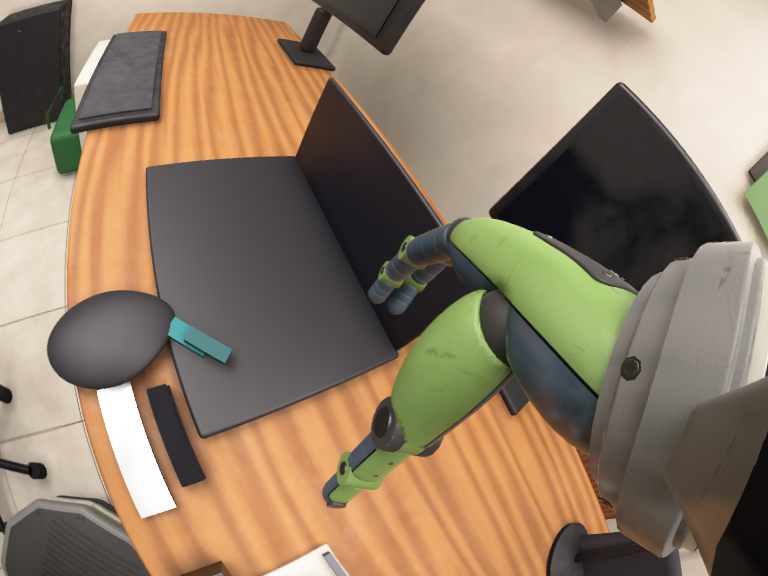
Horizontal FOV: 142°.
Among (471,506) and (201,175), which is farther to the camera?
(201,175)

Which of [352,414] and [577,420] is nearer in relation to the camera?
[577,420]

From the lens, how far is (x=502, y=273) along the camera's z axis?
80 millimetres

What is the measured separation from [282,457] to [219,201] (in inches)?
16.11

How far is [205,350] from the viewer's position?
1.065 feet

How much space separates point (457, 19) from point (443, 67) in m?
0.304

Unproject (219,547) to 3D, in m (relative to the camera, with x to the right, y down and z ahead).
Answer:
(-0.192, 0.303, 0.235)

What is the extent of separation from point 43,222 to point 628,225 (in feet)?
6.557

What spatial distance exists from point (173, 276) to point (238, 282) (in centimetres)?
9.8

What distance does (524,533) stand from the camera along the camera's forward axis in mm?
418

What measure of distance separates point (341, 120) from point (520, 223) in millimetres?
355

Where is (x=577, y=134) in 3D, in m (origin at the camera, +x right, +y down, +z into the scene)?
(0.310, -0.246, 0.388)

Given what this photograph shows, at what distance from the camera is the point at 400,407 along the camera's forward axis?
0.312 feet

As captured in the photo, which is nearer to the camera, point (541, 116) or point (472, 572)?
point (472, 572)

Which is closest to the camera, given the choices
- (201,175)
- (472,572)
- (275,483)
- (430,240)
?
(430,240)

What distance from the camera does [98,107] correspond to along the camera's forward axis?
0.387 meters

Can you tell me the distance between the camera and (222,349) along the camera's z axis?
0.336 metres

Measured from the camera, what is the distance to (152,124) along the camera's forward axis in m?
0.478

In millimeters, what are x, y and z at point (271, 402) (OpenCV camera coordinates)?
(-141, 144, 354)

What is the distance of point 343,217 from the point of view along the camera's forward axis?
0.510 metres

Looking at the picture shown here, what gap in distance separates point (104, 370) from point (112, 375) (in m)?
0.012

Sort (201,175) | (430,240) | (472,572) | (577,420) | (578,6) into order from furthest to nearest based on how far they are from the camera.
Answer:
(578,6) > (201,175) > (472,572) > (430,240) > (577,420)

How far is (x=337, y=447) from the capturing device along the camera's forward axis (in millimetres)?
377
